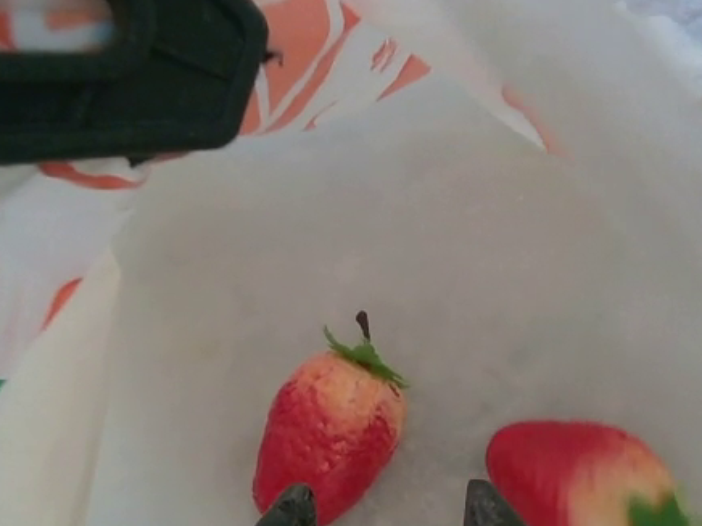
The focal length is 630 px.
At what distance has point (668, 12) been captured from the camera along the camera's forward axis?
0.391 meters

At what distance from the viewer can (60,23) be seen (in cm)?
5.7

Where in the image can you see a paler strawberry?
(329,423)

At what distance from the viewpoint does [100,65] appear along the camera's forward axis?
0.178 feet

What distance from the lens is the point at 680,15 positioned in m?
0.389

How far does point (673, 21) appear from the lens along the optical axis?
1.252ft

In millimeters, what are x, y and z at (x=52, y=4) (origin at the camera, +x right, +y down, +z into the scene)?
(-26, -23, 56)

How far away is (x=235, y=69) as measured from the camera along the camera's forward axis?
0.064 metres

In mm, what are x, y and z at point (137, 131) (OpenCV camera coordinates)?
(-19, -12, 58)

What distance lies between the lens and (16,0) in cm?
5.5

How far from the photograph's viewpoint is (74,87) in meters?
0.054

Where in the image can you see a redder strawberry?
(585, 496)
